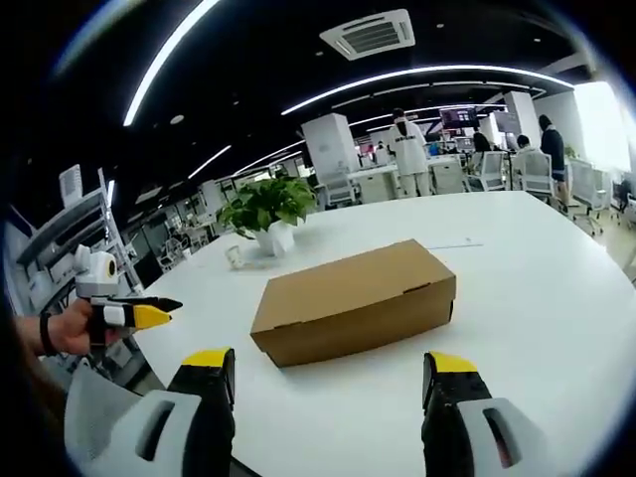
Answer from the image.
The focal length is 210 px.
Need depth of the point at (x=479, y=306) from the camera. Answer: Approximately 28.2 centimetres.
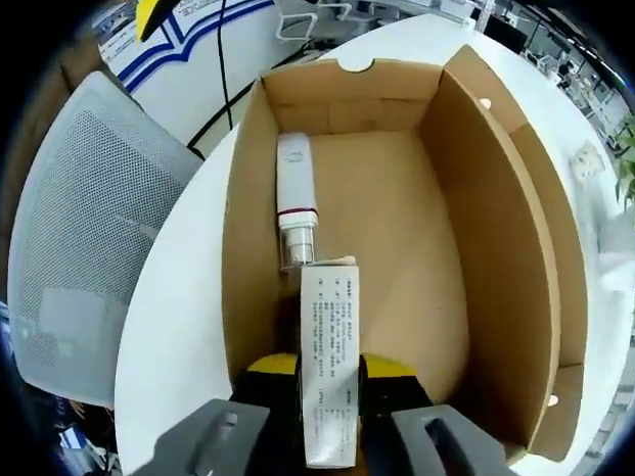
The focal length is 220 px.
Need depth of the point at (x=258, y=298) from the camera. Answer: Approximately 10.8 centimetres.
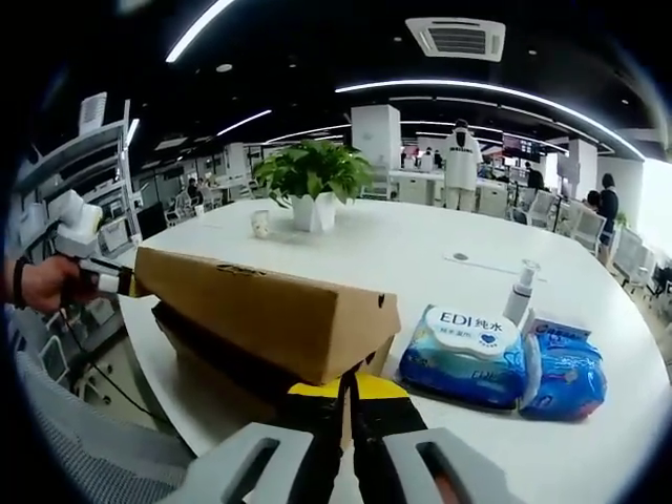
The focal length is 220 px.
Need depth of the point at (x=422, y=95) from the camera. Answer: Approximately 362.5 centimetres.
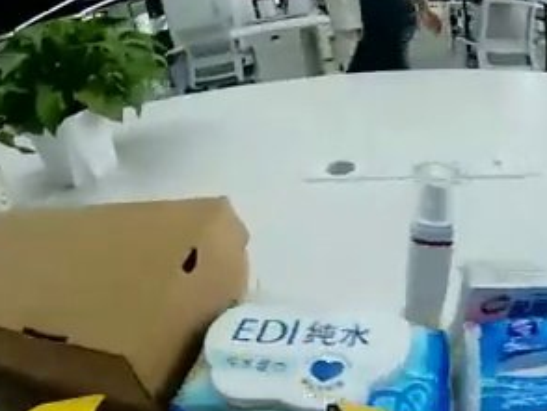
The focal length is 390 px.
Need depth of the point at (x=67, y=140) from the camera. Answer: Approximately 59.7 centimetres.
